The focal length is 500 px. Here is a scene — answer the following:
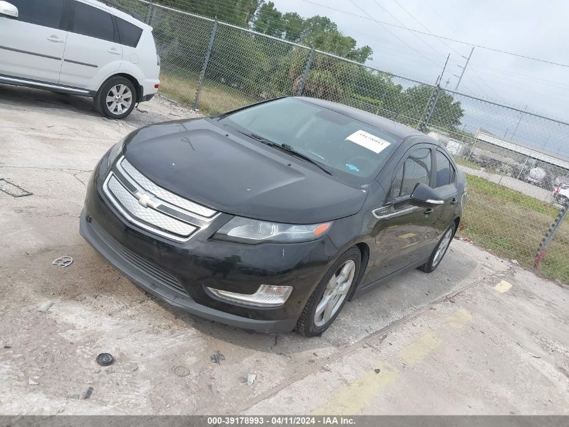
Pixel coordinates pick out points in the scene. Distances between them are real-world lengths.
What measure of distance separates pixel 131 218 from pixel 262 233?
2.65 feet

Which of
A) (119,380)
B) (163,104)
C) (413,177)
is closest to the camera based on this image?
(119,380)

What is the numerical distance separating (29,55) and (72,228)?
4.25 m

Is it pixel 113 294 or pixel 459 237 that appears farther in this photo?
pixel 459 237

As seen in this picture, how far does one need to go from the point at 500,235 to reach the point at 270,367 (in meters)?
6.50

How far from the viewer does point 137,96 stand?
8594mm

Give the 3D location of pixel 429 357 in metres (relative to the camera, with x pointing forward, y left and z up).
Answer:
(3.93, -1.15, -1.13)

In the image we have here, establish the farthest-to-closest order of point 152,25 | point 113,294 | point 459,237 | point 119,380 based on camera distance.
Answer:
point 152,25
point 459,237
point 113,294
point 119,380

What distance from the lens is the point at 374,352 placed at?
12.3 ft

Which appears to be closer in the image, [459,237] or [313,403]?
[313,403]

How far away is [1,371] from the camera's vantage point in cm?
245

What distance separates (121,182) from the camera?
321 centimetres

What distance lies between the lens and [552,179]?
26.7 ft

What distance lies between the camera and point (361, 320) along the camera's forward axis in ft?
13.7

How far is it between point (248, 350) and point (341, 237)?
0.95 m

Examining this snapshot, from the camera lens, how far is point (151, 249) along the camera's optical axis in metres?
2.93

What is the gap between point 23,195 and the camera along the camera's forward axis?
4418 millimetres

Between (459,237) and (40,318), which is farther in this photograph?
(459,237)

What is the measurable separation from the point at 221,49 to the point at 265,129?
8.19 m

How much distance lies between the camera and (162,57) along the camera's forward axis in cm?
1380

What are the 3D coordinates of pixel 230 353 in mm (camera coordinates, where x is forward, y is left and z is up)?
(3146, 341, -885)

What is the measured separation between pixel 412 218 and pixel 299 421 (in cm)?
212

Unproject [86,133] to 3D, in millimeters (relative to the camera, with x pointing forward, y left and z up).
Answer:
(7121, 2832, 1146)
